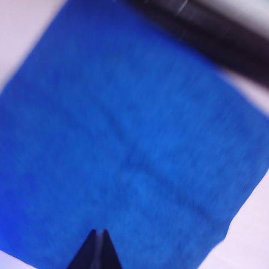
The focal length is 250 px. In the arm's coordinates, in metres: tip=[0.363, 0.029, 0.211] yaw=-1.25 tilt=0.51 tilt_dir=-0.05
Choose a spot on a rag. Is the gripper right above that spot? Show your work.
Rag: pixel (119, 151)
Going straight down, the gripper lands at: (82, 155)
Gap right in the image ≈ 0.039 m
Gap up in the image ≈ 0.004 m
Image right, in the arm's axes = (cos(yaw), sin(yaw)) = (cos(-1.25), sin(-1.25)) = (0.315, -0.949)
Image up, in the arm's axes = (-sin(yaw), cos(yaw)) = (0.949, 0.315)
Move = gap right · image right + gap up · image up = 0.039 · (0.315, -0.949) + 0.004 · (0.949, 0.315) = (0.016, -0.036) m
New position = tip + move = (0.363, 0.029) + (0.016, -0.036) = (0.379, -0.007) m
Length of the move = √(0.016² + (-0.036)²) = 0.039 m
Lined up (within 0.02 m)? 0.039 ≥ 0.02, so no
